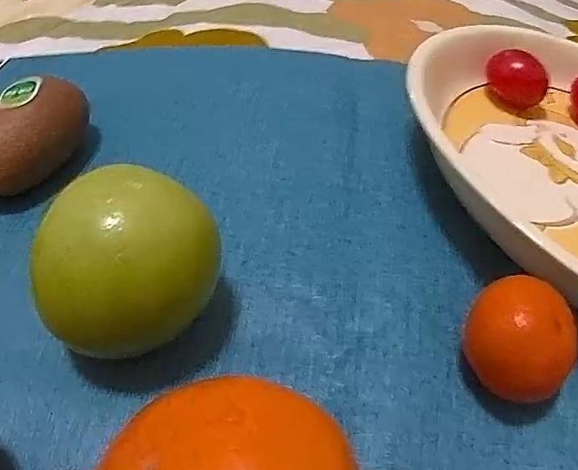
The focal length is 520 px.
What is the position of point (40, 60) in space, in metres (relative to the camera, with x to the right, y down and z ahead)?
(-0.157, -0.124, 0.302)

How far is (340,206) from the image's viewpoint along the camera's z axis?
0.649ft

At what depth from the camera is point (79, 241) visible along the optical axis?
4.89 inches

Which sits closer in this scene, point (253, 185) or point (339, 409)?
point (339, 409)

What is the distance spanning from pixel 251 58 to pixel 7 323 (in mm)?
199

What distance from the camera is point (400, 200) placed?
0.660ft

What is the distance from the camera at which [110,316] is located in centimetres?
12.4

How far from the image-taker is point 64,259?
0.124m

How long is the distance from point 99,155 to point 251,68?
102mm

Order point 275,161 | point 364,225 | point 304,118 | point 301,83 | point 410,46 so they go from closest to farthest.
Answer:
point 364,225, point 275,161, point 304,118, point 301,83, point 410,46

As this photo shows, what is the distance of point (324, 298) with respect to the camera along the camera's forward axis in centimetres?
16.8

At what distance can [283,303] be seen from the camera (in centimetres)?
16.6

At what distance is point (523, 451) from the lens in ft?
0.436

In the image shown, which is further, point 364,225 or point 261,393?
point 364,225

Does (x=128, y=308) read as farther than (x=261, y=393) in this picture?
Yes

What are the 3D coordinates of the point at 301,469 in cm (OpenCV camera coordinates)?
(0.3, 4.1, 8.3)

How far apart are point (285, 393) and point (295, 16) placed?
0.731 metres

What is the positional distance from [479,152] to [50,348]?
0.622 ft

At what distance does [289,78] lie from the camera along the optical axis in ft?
0.879

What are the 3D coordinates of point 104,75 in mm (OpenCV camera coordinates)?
(-102, -97, 277)

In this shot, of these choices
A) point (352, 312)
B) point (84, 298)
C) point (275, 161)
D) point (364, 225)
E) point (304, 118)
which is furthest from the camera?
point (304, 118)

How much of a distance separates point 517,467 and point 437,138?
0.109 m

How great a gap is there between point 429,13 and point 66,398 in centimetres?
82.0
